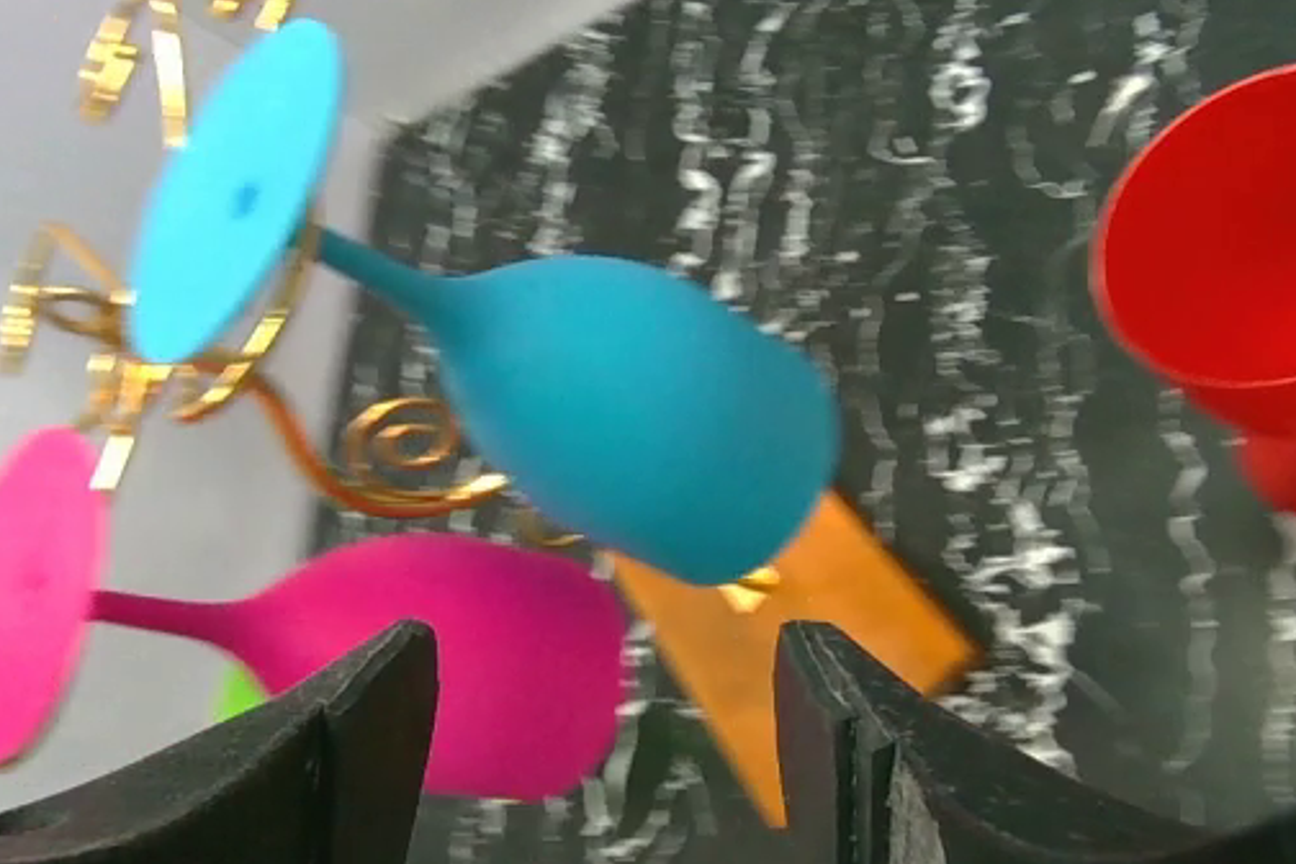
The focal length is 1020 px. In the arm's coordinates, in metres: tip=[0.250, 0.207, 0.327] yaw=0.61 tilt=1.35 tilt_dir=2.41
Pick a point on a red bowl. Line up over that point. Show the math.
Red bowl: pixel (1287, 245)
Where the gripper would land: (1220, 801)
Error right in the image ≈ 0.076 m
Error up in the image ≈ 0.138 m
Image right, in the arm's axes = (cos(yaw), sin(yaw)) = (cos(0.61), sin(0.61)) = (0.820, 0.573)
Image up, in the arm's axes = (-sin(yaw), cos(yaw)) = (-0.573, 0.820)
Move = error right * image right + error up * image up = 0.076 * (0.820, 0.573) + 0.138 * (-0.573, 0.820) = (-0.017, 0.157) m
Target = tip + move = (0.250, 0.207) + (-0.017, 0.157) = (0.233, 0.364) m
Distance to move = sqrt((-0.017)^2 + 0.157^2) = 0.158 m
Lined up before the move (within 0.02 m)? 0.158 >= 0.02, so no
